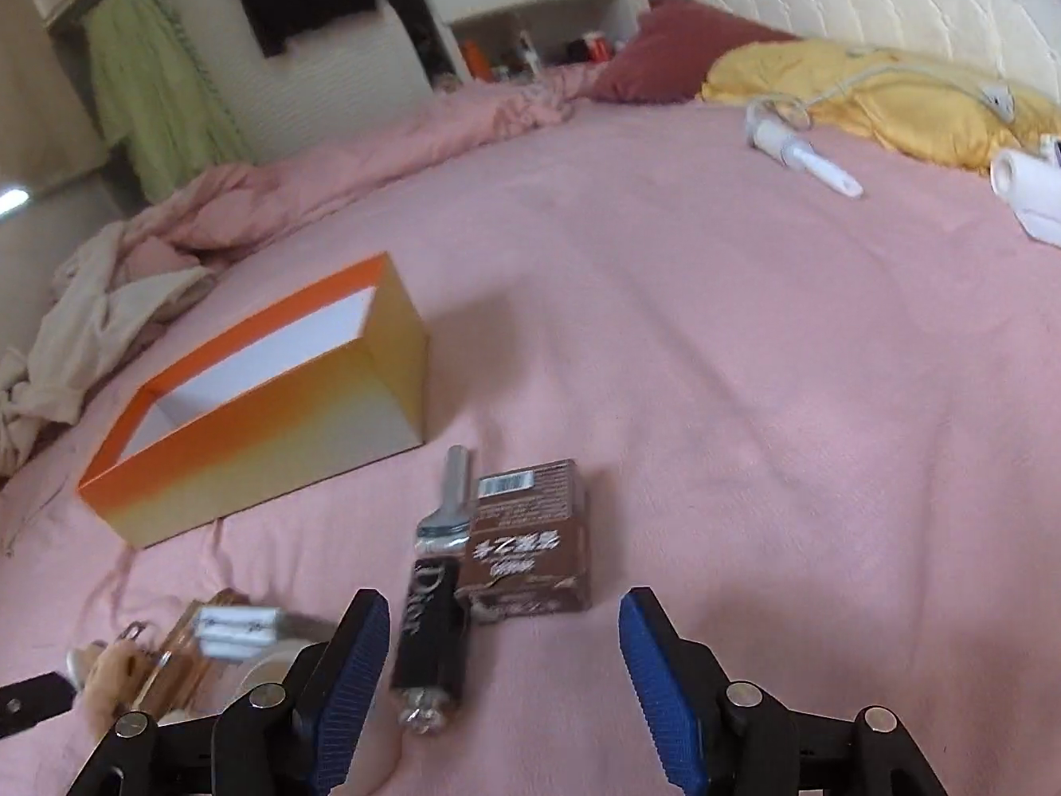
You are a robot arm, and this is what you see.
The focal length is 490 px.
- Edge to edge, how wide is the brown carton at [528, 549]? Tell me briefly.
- Somewhere near 1.6 inches.
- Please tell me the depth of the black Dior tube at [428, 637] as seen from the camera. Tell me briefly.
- 5.9 inches.
